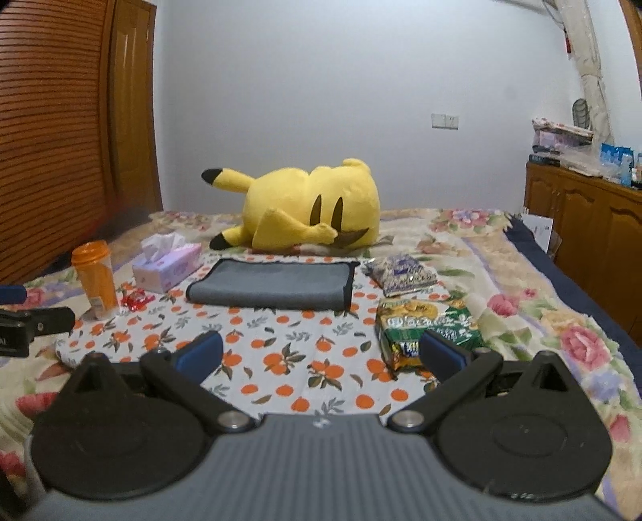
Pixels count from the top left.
Question: Distance of the spot at pixel column 151, row 138 from the lens? A rough figure will do.
Answer: 177 cm

Question: Which object lies further away from the lens, the spot at pixel column 302, row 194 or the spot at pixel column 365, row 262?
Answer: the spot at pixel column 302, row 194

Question: Camera-to-spot at pixel column 384, row 26 range? A rough figure will do.
Answer: 138 cm

Question: I'm trying to figure out if the spot at pixel column 330, row 143 or the spot at pixel column 461, row 374 is closer to the camera. Which?
Answer: the spot at pixel column 461, row 374

Question: What is the depth value of the spot at pixel column 420, row 89? A rough figure will do.
Answer: 152 cm

